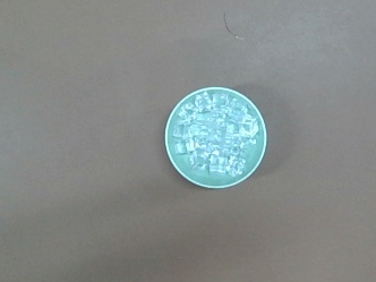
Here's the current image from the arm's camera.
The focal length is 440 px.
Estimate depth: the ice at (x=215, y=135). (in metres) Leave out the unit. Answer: 0.598
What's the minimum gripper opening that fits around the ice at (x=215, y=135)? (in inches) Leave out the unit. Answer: 4.3
